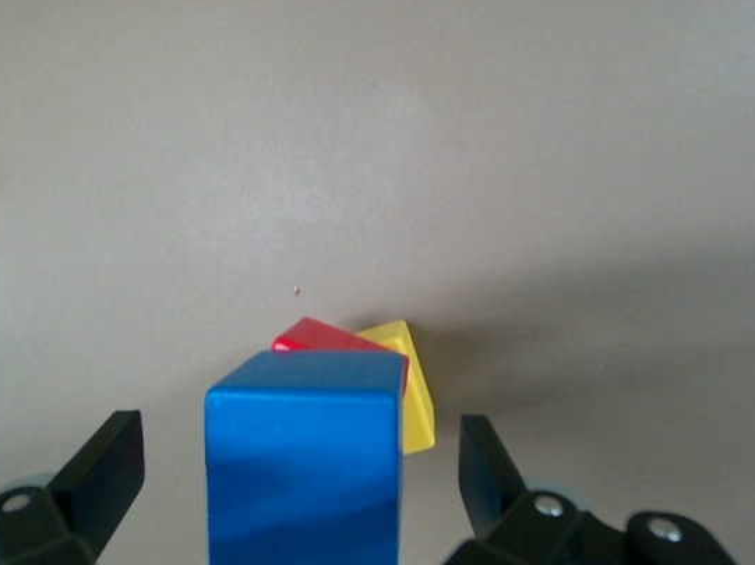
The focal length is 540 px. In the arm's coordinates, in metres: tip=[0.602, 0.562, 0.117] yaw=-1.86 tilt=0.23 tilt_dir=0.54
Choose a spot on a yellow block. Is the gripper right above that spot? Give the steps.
Yellow block: pixel (392, 335)
Spot straight below the gripper: (307, 428)
Error right in the picture ≈ 0.020 m
Error up in the picture ≈ 0.014 m
Picture right, in the arm's axes = (cos(yaw), sin(yaw)) = (cos(-1.86), sin(-1.86)) = (-0.285, -0.958)
Picture up, in the arm's axes = (-sin(yaw), cos(yaw)) = (0.958, -0.285)
Move = error right × picture right + error up × picture up = 0.020 × (-0.285, -0.958) + 0.014 × (0.958, -0.285) = (0.008, -0.023) m
Target = tip + move = (0.602, 0.562) + (0.008, -0.023) = (0.610, 0.539) m
Length of the move = √(0.008² + (-0.023)²) = 0.024 m
Lined up (within 0.02 m)? 0.024 ≥ 0.02, so no
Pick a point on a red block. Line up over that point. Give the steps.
Red block: pixel (309, 335)
Spot straight below the gripper: (307, 428)
Error right in the picture ≈ -0.009 m
Error up in the picture ≈ 0.021 m
Picture right, in the arm's axes = (cos(yaw), sin(yaw)) = (cos(-1.86), sin(-1.86)) = (-0.285, -0.958)
Picture up, in the arm's axes = (-sin(yaw), cos(yaw)) = (0.958, -0.285)
Move = error right × picture right + error up × picture up = -0.009 × (-0.285, -0.958) + 0.021 × (0.958, -0.285) = (0.023, 0.003) m
Target = tip + move = (0.602, 0.562) + (0.023, 0.003) = (0.625, 0.565) m
Length of the move = √(0.023² + 0.003²) = 0.023 m
Lined up to begin with (within 0.02 m)? 0.023 ≥ 0.02, so no
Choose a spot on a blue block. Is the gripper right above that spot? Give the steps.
Blue block: pixel (303, 424)
Spot straight below the gripper: (307, 428)
Error right in the picture ≈ 0.006 m
Error up in the picture ≈ 0.010 m
Picture right, in the arm's axes = (cos(yaw), sin(yaw)) = (cos(-1.86), sin(-1.86)) = (-0.285, -0.958)
Picture up, in the arm's axes = (-sin(yaw), cos(yaw)) = (0.958, -0.285)
Move = error right × picture right + error up × picture up = 0.006 × (-0.285, -0.958) + 0.010 × (0.958, -0.285) = (0.008, -0.009) m
Target = tip + move = (0.602, 0.562) + (0.008, -0.009) = (0.610, 0.553) m
Length of the move = √(0.008² + (-0.009)²) = 0.012 m
Lined up (within 0.02 m)? 0.012 < 0.02, so yes
